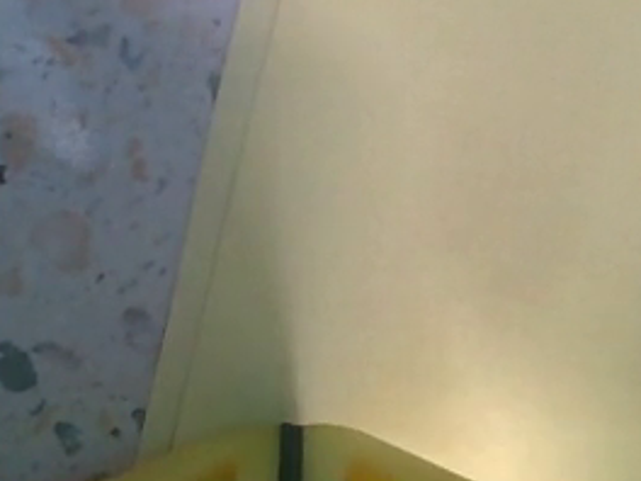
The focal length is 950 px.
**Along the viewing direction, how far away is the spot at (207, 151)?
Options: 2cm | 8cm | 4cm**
8cm

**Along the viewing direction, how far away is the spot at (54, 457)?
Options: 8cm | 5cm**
8cm

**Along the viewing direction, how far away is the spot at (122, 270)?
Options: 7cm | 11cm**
7cm

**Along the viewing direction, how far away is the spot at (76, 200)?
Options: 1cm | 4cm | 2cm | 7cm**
7cm

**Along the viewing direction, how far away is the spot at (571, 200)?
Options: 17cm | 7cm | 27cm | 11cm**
11cm

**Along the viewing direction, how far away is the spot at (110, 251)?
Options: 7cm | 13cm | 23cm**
7cm

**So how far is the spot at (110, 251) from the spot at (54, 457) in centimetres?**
2cm

